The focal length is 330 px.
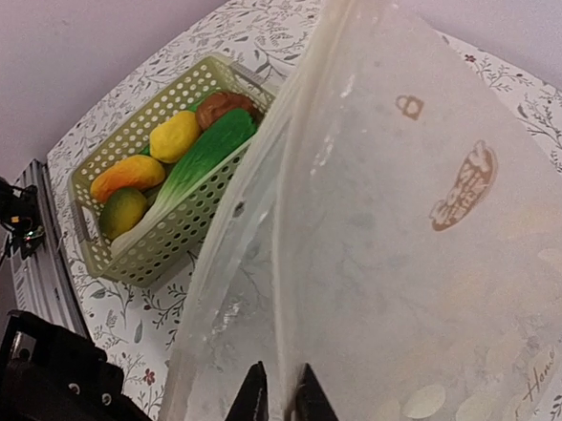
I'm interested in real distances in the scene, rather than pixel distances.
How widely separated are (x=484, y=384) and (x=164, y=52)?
0.828 metres

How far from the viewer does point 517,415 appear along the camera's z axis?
0.197 m

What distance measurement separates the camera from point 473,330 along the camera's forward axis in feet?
0.813

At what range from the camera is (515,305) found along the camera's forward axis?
0.242m

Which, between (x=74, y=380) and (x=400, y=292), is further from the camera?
(x=400, y=292)

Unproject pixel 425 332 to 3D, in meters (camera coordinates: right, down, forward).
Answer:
(0.132, 0.111, 0.262)

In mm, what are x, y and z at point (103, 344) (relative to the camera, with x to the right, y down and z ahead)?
(-231, 175, 358)

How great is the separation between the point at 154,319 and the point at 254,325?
13.2cm

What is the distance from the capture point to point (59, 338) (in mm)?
122

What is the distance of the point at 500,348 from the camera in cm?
23.1

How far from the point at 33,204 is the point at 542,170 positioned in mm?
853

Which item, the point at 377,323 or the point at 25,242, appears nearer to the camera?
the point at 377,323

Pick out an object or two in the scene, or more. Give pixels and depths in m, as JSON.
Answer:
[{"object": "zip-top bag", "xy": [399, 221], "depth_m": 0.318}, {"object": "food", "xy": [174, 135], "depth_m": 0.405}]

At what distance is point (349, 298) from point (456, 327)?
0.351ft

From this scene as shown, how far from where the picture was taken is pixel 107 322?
1.221 feet

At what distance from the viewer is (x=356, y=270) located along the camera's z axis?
1.012ft

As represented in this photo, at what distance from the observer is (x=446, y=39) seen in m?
0.426
